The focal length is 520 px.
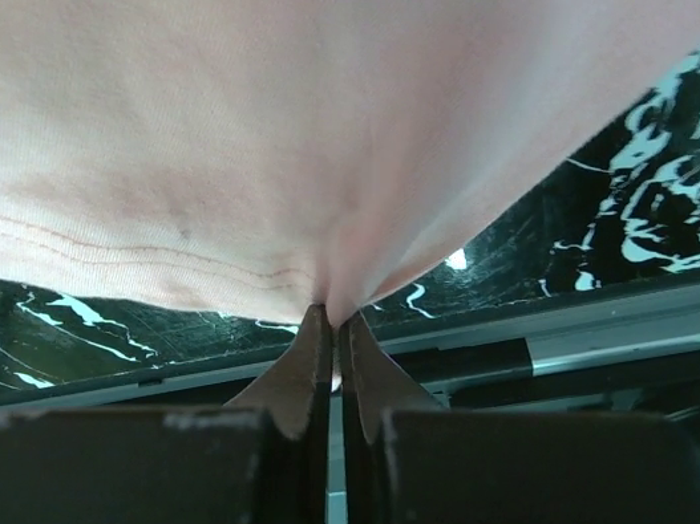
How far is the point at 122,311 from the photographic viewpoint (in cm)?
15.3

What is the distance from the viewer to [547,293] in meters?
0.16

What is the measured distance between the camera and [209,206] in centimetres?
11.7

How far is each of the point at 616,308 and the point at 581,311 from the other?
0.01 meters

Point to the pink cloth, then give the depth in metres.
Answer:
[311,128], 0.103 metres

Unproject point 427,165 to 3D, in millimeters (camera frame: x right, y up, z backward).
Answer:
(16, 20, -108)

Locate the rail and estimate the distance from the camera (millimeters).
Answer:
(603, 333), 189 millimeters

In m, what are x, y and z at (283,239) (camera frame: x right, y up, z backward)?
(-0.016, 0.005, -0.125)

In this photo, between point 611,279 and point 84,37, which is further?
point 611,279

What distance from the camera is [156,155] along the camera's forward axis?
0.347ft

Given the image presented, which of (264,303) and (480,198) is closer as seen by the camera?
(480,198)

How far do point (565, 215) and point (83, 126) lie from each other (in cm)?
11.0

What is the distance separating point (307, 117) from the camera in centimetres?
10.1

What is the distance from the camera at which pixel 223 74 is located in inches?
3.68

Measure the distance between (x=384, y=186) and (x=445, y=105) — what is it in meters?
0.02

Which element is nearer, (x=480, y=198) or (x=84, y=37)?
(x=84, y=37)

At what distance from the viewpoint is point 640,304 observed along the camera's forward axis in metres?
0.18

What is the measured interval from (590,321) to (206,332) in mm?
131

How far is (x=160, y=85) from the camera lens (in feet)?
0.31
